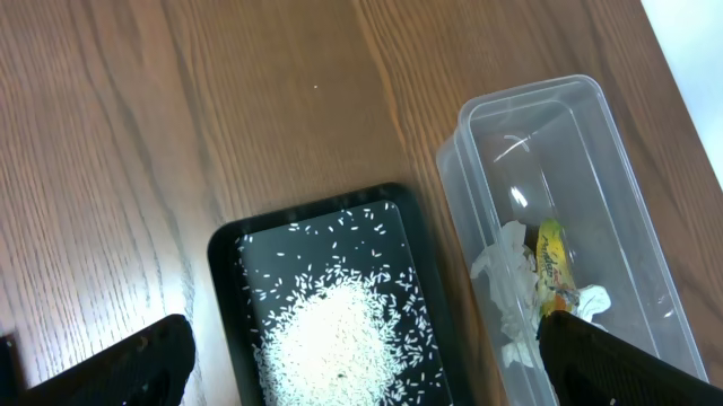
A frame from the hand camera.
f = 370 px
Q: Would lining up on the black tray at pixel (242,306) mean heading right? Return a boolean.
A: false
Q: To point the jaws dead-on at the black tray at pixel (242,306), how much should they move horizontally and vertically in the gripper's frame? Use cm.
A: left 11.1 centimetres, down 16.0 centimetres
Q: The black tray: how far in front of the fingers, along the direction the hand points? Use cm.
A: 18.9 centimetres
